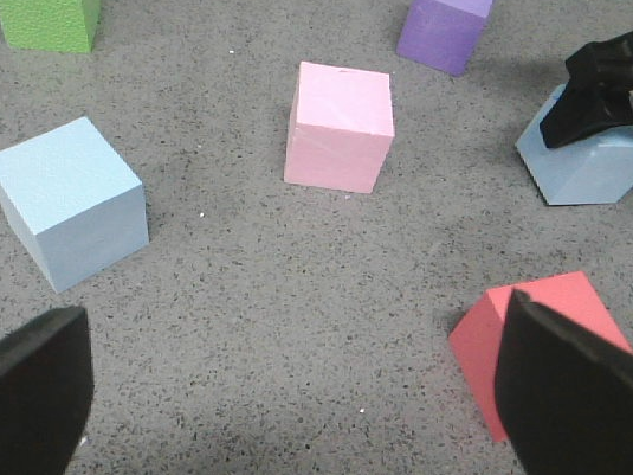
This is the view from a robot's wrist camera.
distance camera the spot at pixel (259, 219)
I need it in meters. 0.381m
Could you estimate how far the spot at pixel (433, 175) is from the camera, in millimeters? 430mm
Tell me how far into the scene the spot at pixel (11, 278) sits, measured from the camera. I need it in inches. 12.9in
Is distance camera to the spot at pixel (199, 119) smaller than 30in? Yep
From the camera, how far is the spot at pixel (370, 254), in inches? 15.0in
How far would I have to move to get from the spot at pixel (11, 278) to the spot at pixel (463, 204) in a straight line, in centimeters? 29.7cm
